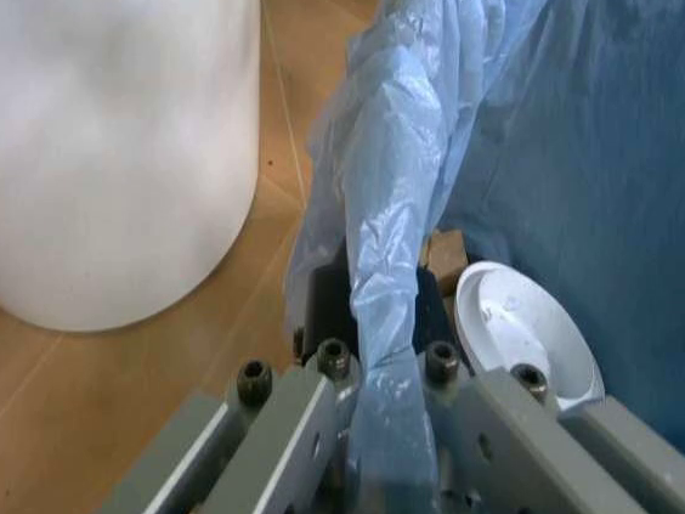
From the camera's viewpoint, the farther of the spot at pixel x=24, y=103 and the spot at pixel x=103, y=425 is the spot at pixel x=103, y=425.
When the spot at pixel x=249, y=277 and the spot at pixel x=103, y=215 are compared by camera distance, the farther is the spot at pixel x=249, y=277.
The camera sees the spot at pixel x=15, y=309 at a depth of 38 cm.
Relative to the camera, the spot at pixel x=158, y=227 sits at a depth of 34 cm.
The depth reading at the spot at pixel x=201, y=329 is 44 cm.
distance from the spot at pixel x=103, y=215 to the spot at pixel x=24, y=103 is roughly 9 cm
